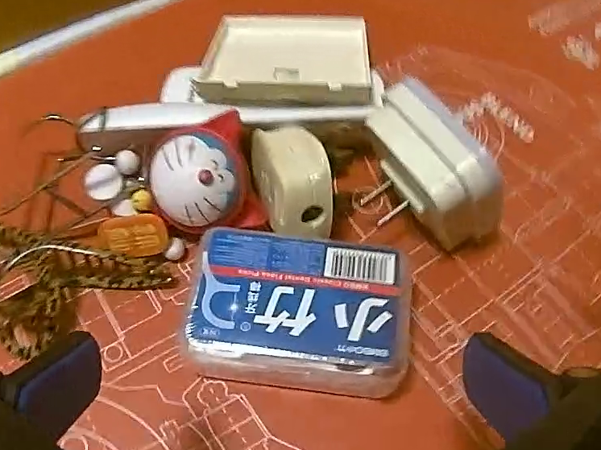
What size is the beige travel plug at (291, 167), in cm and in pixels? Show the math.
Physical size ≈ 4.6 cm
Opposite edges: (287, 126), (299, 236)
Size in pixels = √((299 - 287)² + (236 - 126)²) = 111 px
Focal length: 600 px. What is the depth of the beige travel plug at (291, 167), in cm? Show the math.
Distance = focal length × physical size / size in pixels = 600 × 4.6 / 111 = 24.9 cm
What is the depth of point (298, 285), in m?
0.22
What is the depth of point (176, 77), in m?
0.32
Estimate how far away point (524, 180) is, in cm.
29.1
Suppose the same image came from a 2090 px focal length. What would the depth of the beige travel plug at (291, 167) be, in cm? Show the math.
Distance = focal length × physical size / size in pixels = 2090 × 4.6 / 111 = 86.6 cm
